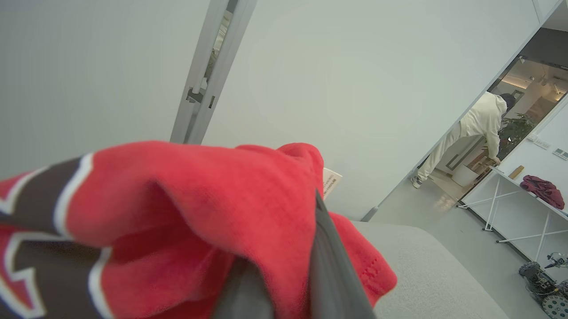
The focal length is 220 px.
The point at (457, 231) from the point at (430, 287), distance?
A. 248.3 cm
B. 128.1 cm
A
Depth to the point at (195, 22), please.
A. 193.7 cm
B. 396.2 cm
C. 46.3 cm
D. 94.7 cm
C
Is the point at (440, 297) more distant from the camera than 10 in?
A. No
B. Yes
B
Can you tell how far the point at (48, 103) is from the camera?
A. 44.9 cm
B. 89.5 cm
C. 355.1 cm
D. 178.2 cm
A
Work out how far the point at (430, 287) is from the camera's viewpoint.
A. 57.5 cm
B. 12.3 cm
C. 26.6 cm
A
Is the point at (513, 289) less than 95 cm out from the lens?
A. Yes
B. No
B
